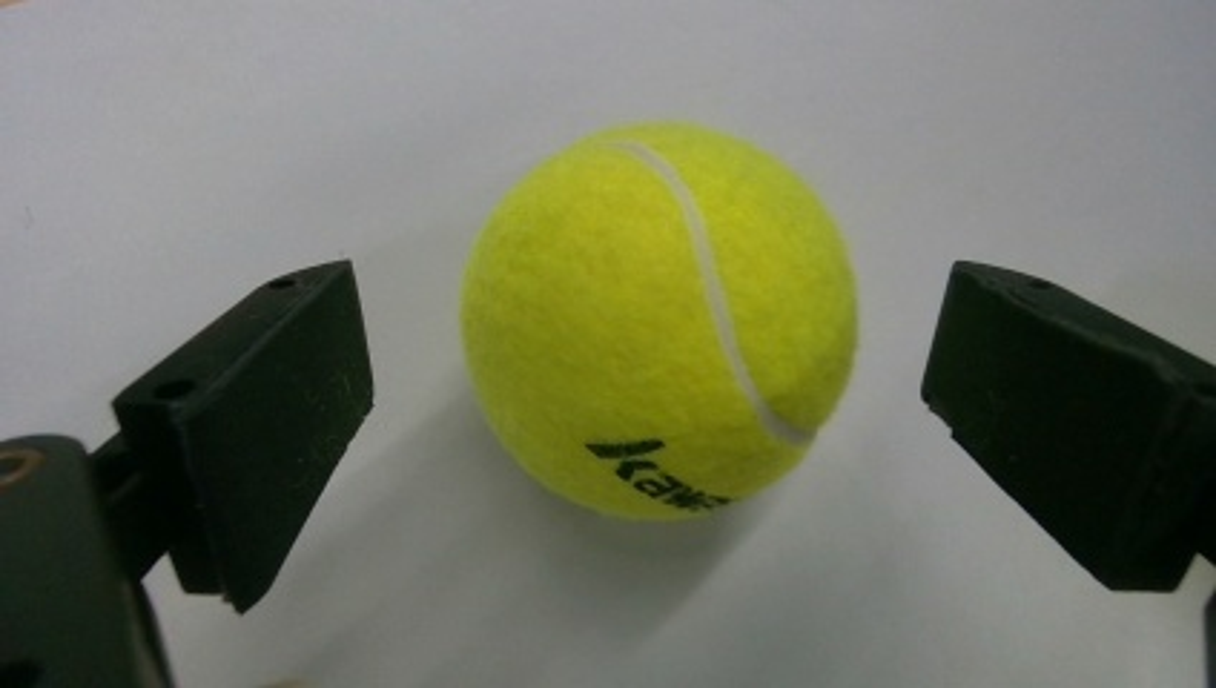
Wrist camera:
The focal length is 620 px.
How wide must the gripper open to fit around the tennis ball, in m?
0.057

